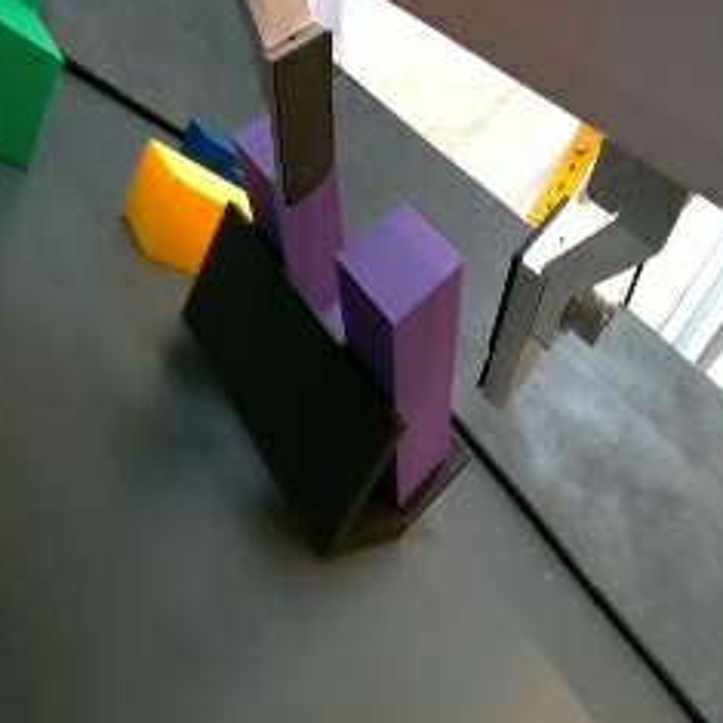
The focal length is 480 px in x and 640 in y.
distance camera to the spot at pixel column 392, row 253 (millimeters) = 155
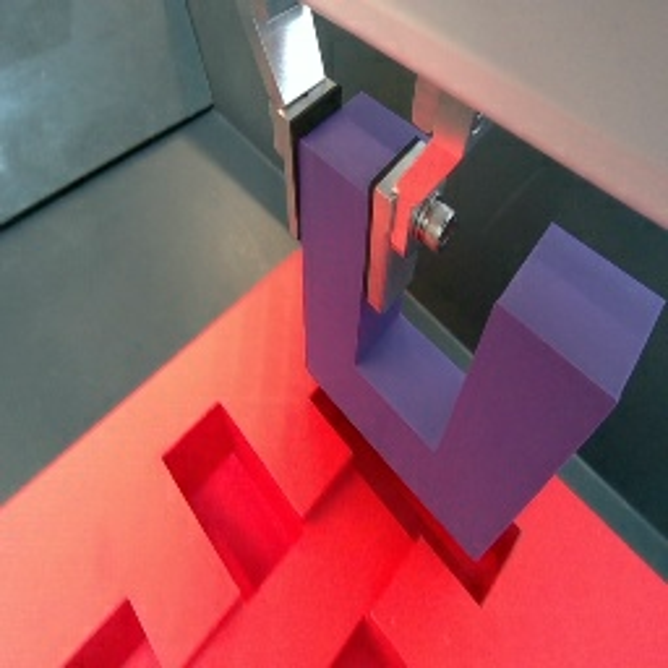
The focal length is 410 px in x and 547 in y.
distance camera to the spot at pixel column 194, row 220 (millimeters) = 342
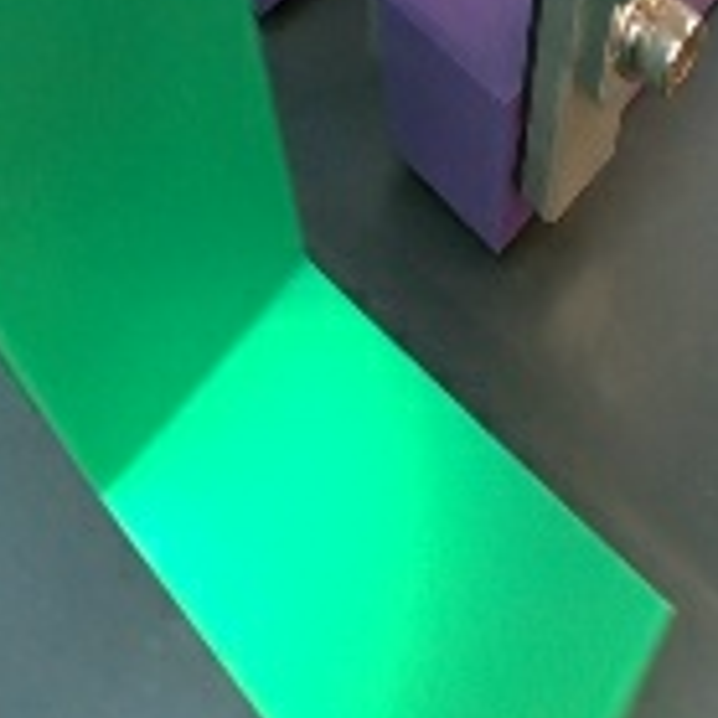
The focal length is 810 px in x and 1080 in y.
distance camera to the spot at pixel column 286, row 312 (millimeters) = 94
